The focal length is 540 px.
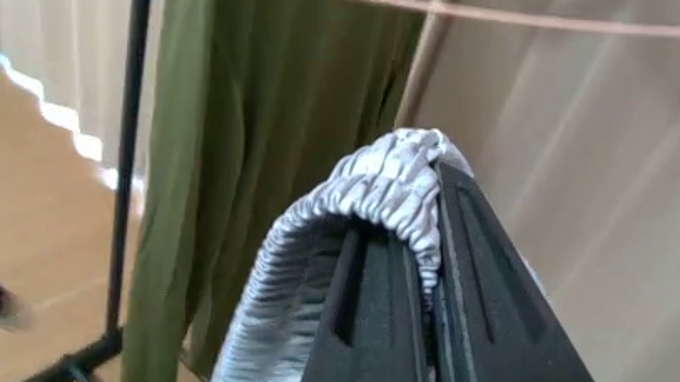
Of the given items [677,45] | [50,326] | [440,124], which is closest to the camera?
[677,45]

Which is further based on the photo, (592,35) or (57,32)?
(57,32)

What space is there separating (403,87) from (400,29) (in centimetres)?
8.9

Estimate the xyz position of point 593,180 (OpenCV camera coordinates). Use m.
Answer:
(0.323, -0.013, 0.666)

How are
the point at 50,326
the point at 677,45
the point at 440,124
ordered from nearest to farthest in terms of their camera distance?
the point at 677,45 → the point at 440,124 → the point at 50,326

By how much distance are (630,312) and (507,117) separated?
0.315m

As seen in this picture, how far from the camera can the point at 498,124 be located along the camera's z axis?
71.1 centimetres

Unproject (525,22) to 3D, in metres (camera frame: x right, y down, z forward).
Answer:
(0.224, -0.203, 0.642)

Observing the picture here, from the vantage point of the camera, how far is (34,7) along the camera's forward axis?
1.182m

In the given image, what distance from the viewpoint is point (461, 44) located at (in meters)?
0.693

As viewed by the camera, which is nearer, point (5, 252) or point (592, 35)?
point (592, 35)

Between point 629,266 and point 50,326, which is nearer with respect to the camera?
point 629,266

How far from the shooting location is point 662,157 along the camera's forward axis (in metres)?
0.606

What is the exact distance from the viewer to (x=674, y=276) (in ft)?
2.139

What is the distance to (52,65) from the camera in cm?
125.7

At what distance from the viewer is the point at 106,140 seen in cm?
125.2

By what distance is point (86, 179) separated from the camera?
1356mm

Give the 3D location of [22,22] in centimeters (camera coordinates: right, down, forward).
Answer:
(-67.6, -36.0, 120.8)

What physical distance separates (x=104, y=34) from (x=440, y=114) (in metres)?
0.706

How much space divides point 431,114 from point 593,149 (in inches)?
8.71

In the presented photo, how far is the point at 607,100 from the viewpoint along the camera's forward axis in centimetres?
62.3

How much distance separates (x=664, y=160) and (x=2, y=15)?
4.386 feet

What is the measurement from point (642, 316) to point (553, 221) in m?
0.173
